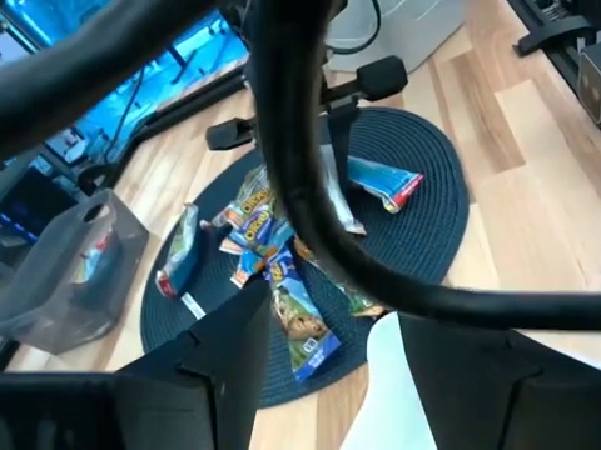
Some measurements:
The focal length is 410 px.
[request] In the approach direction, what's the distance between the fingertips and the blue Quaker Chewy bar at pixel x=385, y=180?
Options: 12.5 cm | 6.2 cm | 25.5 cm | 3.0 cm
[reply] 25.5 cm
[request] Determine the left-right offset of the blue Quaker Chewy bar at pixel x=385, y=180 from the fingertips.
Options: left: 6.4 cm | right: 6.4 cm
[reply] right: 6.4 cm
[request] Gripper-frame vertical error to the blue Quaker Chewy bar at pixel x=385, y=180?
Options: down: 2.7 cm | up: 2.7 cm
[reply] down: 2.7 cm
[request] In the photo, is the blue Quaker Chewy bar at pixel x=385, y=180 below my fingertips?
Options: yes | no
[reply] no
